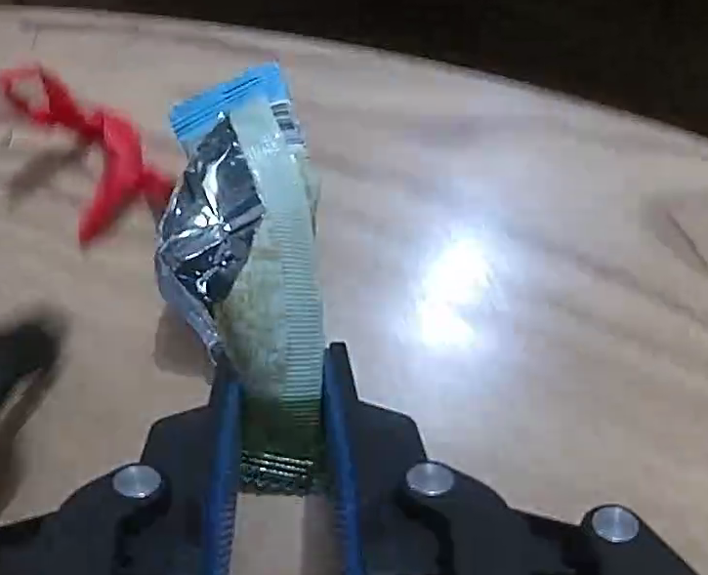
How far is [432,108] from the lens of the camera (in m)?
0.179

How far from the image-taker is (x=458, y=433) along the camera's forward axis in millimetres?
131

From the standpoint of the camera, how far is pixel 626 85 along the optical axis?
77.8cm

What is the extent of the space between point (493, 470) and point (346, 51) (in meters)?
0.142

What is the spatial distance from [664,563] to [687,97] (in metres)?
0.898

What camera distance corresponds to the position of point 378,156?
0.170m

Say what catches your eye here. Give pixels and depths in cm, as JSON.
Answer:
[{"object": "red scrap", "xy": [122, 159], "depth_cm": 16.2}, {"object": "snack wrapper", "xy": [251, 228], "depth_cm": 12.5}]

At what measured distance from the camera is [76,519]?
0.224ft

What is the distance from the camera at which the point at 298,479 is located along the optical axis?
0.122 m

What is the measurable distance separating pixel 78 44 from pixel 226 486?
0.192 metres

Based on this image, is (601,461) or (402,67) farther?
(402,67)

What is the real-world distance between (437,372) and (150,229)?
86mm

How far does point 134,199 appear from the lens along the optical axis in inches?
6.44

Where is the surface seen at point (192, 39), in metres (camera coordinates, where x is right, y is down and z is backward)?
(-0.058, -0.090, -0.199)

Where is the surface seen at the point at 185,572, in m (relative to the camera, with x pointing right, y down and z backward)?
(-0.020, 0.037, -0.068)

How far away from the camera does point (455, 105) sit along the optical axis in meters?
0.179

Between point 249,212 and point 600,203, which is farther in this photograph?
point 600,203

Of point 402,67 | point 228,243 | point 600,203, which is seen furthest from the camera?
point 402,67
